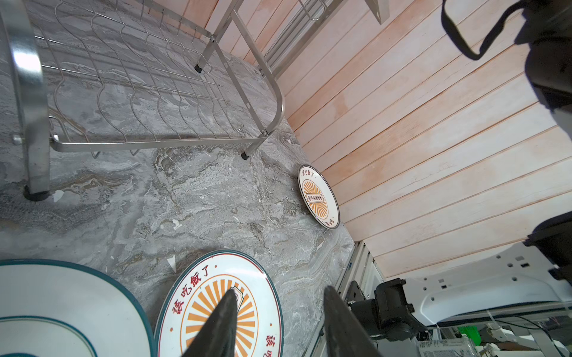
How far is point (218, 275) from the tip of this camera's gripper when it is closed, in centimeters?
21.1

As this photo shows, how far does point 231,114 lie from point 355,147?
42.7 centimetres

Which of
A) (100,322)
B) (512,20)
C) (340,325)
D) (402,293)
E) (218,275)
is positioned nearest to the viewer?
(340,325)

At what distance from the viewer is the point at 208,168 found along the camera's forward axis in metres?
0.36

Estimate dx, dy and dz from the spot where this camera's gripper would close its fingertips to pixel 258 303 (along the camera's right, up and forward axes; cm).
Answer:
(-3.4, -12.0, 20.5)

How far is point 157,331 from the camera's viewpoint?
0.19 metres

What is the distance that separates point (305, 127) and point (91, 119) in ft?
2.00

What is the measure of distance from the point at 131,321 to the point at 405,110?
0.74 meters

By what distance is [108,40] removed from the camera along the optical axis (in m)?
0.33

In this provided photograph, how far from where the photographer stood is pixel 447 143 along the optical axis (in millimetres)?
569

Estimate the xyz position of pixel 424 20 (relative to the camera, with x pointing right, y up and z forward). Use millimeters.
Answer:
(394, 417, 549)

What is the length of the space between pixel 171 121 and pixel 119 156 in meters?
0.11

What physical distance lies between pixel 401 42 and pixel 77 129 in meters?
0.75

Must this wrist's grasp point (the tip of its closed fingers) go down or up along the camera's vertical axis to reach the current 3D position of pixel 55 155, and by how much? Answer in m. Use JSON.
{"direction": "up", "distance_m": 0.078}

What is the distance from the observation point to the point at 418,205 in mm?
626

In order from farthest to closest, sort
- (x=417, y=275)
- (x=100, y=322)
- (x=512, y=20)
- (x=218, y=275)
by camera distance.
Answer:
1. (x=417, y=275)
2. (x=512, y=20)
3. (x=218, y=275)
4. (x=100, y=322)

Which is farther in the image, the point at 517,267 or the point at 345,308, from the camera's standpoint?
the point at 517,267

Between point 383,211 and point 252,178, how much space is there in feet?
1.59

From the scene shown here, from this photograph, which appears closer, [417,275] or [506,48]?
[506,48]

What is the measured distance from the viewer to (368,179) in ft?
2.23

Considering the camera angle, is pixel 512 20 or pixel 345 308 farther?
pixel 512 20

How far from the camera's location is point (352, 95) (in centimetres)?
66.1

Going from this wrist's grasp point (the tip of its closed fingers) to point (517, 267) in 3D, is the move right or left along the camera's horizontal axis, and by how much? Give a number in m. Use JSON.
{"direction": "right", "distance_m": 0.337}

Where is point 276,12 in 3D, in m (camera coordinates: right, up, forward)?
(-0.013, 0.494, 0.623)

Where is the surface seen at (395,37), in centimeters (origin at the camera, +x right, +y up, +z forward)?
(33.3, 39.8, 58.4)

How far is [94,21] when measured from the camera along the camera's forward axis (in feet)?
1.06

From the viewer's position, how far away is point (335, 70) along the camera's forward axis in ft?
2.21
